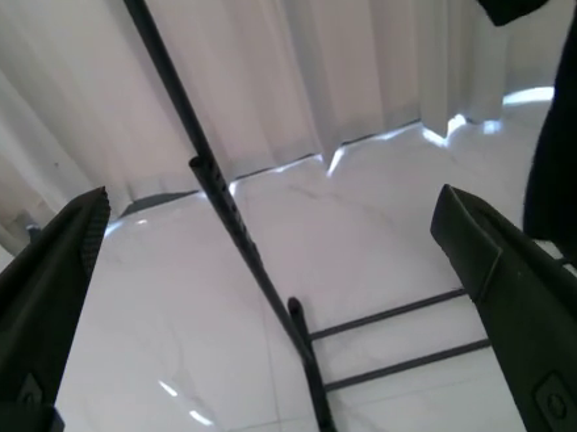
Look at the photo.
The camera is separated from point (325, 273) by 130 cm.
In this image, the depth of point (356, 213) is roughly 142 cm.
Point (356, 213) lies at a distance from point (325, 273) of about 24 cm.
